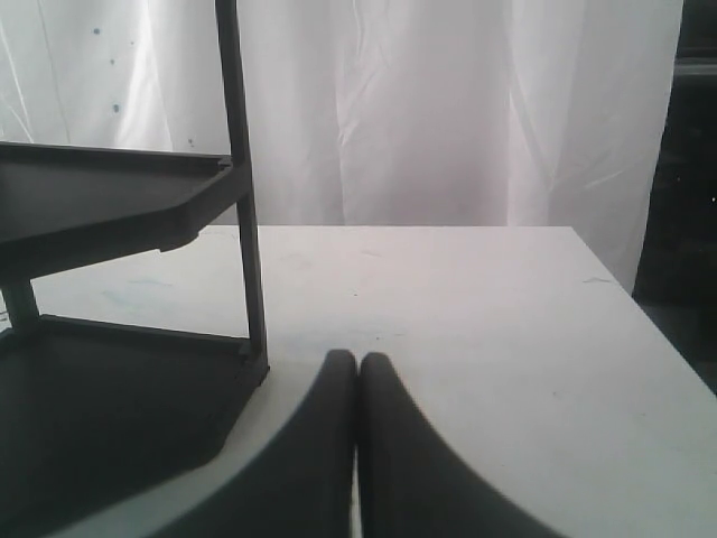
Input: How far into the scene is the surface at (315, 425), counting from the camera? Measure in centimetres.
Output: 8 centimetres
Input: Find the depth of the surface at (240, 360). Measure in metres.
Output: 0.40 metres
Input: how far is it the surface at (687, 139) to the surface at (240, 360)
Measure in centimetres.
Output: 75 centimetres
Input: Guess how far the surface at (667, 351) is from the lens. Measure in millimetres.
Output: 423 millimetres
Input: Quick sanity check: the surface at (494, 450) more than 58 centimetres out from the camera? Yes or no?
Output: No
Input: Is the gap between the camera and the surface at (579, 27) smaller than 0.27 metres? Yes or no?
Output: No
